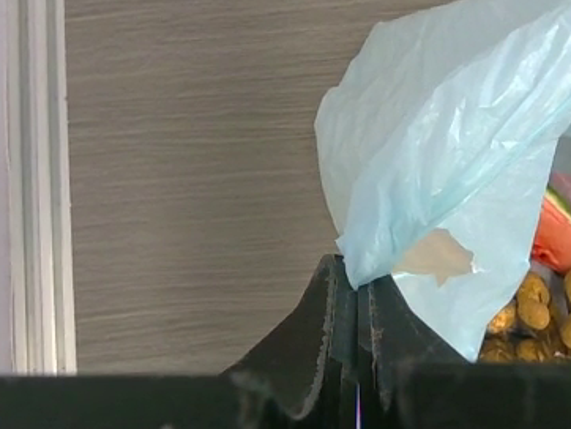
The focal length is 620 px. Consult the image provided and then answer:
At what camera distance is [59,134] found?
48.6 centimetres

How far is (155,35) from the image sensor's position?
1.550 feet

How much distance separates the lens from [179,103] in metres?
0.47

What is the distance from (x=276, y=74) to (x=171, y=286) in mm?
171

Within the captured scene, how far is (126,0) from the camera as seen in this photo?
478 mm

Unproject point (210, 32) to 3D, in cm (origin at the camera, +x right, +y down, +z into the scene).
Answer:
(-5.5, -13.5, 46.6)

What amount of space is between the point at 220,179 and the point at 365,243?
0.34 metres

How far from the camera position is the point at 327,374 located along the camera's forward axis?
0.267 feet

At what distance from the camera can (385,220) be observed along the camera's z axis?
130mm

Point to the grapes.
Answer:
(557, 319)

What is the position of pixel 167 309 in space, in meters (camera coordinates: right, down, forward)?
(-0.082, 0.068, 0.459)

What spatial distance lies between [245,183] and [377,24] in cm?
15.1

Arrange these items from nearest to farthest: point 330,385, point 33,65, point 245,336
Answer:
point 330,385 < point 245,336 < point 33,65

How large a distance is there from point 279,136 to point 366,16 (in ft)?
0.36

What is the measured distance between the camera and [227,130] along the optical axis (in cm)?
45.9

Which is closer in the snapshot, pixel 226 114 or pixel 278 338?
pixel 278 338

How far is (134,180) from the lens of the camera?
469 millimetres

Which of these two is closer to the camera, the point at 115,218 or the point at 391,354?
the point at 391,354
